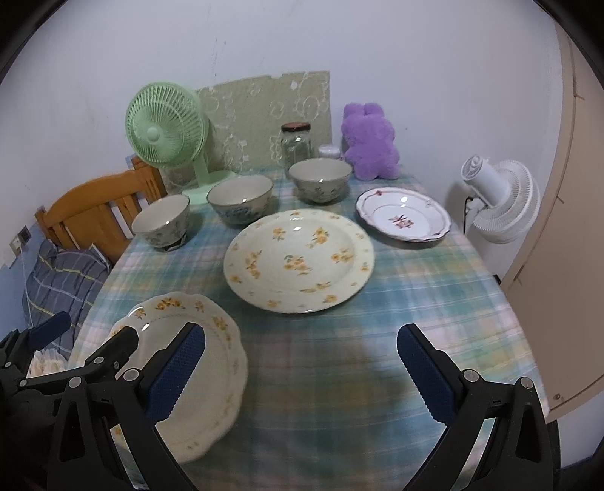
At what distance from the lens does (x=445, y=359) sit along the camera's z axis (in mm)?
71

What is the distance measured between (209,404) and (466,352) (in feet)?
0.958

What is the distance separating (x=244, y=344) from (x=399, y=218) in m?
0.337

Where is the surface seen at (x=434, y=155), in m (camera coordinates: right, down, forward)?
(0.433, -0.335, 0.606)

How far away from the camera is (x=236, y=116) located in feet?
1.768

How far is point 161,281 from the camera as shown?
337 millimetres

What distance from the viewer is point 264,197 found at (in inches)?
14.89

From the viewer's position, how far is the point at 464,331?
0.229m

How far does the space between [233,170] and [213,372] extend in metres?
0.593

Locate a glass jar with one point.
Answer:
(297, 144)

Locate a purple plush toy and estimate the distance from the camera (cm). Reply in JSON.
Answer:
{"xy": [372, 144], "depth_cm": 49.1}

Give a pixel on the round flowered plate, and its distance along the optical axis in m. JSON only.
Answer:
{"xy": [298, 261], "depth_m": 0.339}

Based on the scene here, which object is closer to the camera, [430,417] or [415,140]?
[430,417]

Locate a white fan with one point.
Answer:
[502, 200]

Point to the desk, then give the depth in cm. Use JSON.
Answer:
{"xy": [378, 340], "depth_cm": 24.1}

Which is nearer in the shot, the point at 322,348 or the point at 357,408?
the point at 357,408

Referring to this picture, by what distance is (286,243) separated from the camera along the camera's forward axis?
0.366 metres

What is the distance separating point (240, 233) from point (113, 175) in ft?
2.145

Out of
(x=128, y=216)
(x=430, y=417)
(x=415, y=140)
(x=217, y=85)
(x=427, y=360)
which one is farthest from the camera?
(x=128, y=216)

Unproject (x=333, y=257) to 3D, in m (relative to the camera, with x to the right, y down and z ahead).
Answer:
(0.048, -0.002, 0.334)

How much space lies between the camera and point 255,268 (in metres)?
0.323

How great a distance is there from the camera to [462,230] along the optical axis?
0.614 metres

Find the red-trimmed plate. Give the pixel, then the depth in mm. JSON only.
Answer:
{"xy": [404, 219], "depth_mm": 398}
